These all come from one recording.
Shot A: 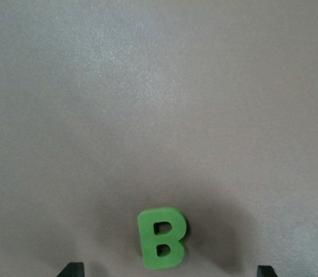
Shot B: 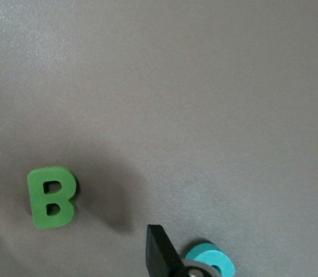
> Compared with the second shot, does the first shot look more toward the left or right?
left
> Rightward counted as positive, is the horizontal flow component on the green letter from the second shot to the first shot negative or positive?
positive
